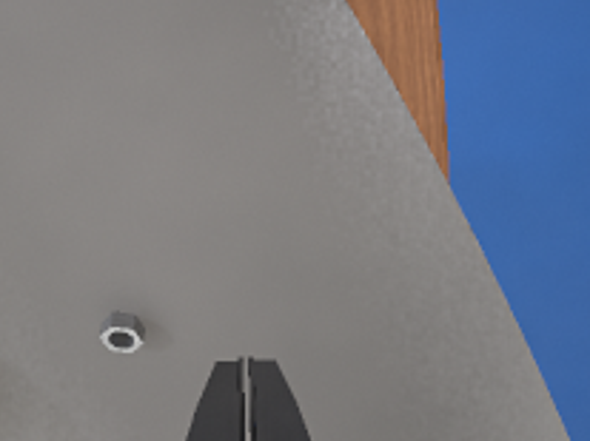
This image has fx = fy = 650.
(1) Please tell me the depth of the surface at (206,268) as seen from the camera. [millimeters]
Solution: Roughly 198 mm from the viewpoint.
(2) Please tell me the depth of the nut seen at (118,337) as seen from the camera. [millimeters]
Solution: Roughly 213 mm from the viewpoint.
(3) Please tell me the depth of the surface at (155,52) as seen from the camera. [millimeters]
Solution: Roughly 150 mm from the viewpoint.
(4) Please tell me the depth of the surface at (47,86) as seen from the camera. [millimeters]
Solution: Roughly 153 mm from the viewpoint.
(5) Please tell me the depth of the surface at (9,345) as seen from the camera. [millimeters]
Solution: Roughly 219 mm from the viewpoint.
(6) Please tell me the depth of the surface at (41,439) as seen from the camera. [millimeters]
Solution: Roughly 263 mm from the viewpoint.
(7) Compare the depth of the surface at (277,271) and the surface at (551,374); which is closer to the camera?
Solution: I'd say the surface at (277,271).
